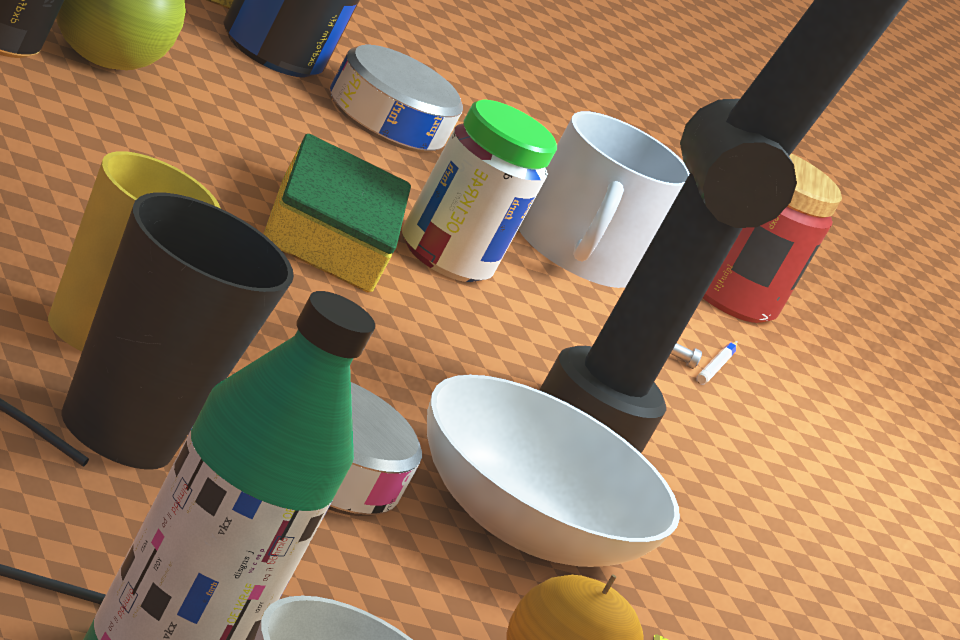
Looking through the camera, the spot at (x=420, y=414) is about 176 cm away.
Along the camera's viewing axis, the jar at (x=479, y=191) is 193 cm out.
The photo places the can at (x=396, y=98) at a depth of 209 cm.
The spot at (x=177, y=363) sits 152 cm from the camera.
The bottle at (x=244, y=489) sits 133 cm from the camera.
The distance of the jar at (x=479, y=191) from the spot at (x=177, y=363) is about 44 cm.
In camera coordinates, the spot at (x=70, y=218) has a depth of 177 cm.
